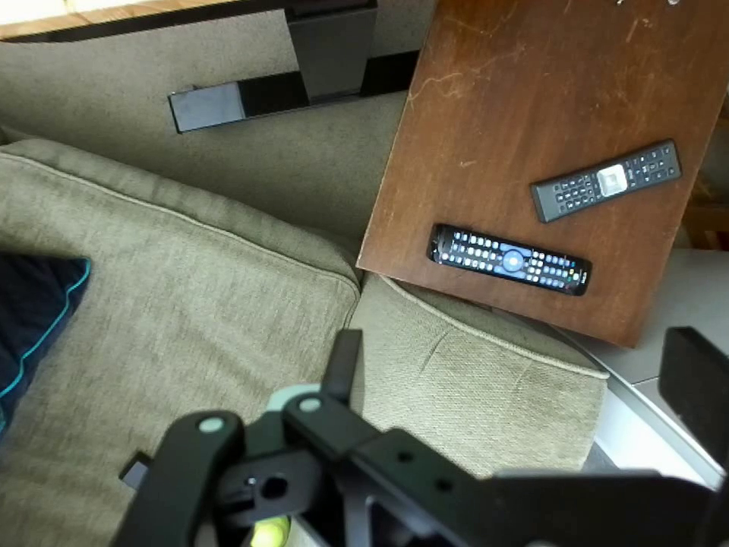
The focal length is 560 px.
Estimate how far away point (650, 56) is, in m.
0.70
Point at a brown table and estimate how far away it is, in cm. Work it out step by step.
Location: (497, 137)
Edge pixels: (409, 89), (696, 176)
Size in the image = √((696 − 409)² + (176 − 89)²) = 300 px
True size ≈ 39.6 cm
Depth = focal length × true size ÷ size in the image = 560 × 39.6 ÷ 300 = 73.9 cm
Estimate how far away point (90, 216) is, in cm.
77.8
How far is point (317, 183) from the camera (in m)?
1.22
